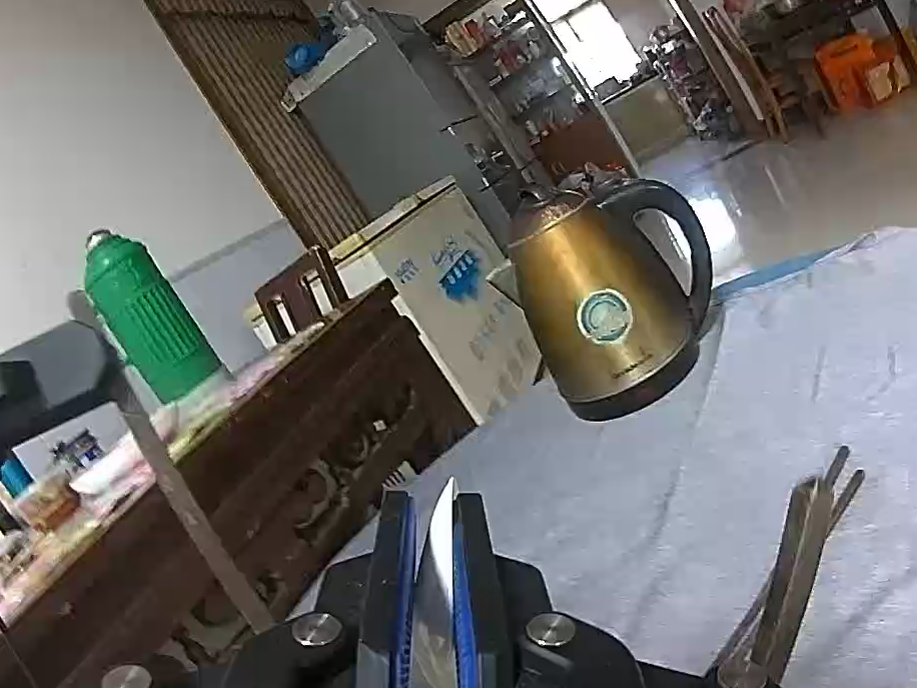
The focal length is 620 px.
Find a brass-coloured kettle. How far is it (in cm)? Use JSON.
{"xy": [616, 325], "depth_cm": 54.9}
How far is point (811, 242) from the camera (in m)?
2.012
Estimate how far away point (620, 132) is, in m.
4.601
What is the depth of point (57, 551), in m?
0.516
